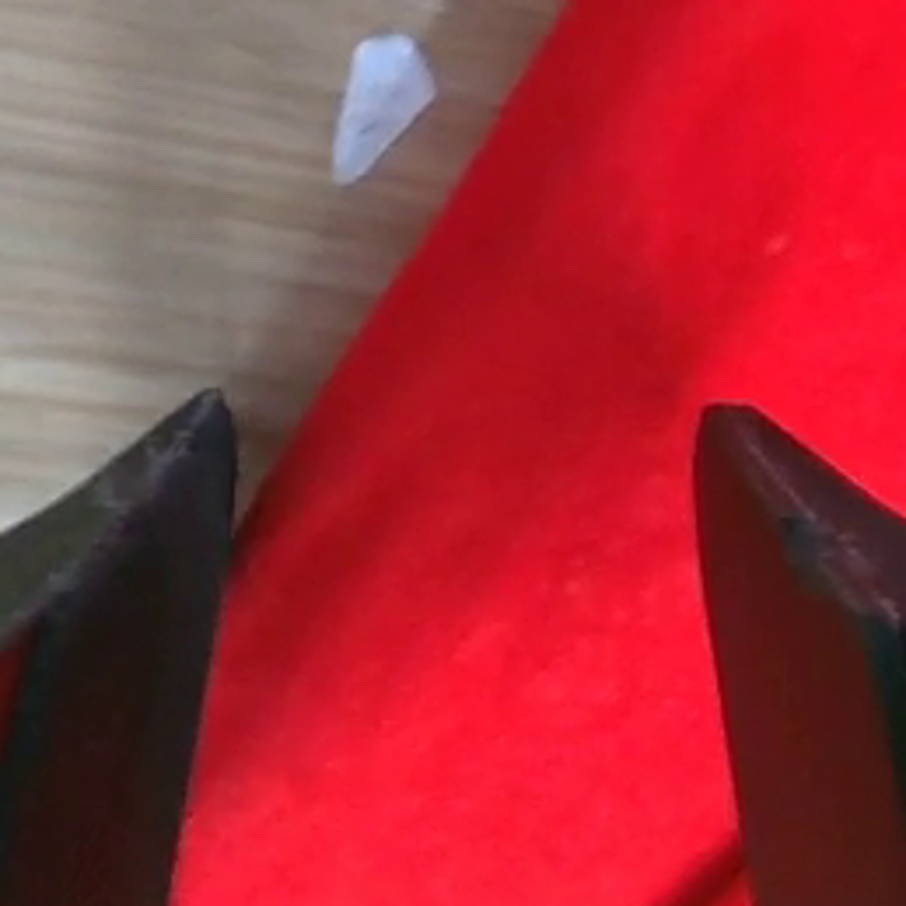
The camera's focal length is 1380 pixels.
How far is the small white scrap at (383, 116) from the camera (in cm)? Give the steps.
True size ~ 1.4 cm
Opposite edges: (370, 169), (403, 37)
Size in pixels = sqrt((403 - 370)**2 + (169 - 37)**2) = 136 px
Depth = focal length * true size / size in pixels = 1380 * 1.4 / 136 = 14.2 cm
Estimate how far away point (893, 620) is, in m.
0.087
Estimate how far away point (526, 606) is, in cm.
16.7
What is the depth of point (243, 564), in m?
0.157
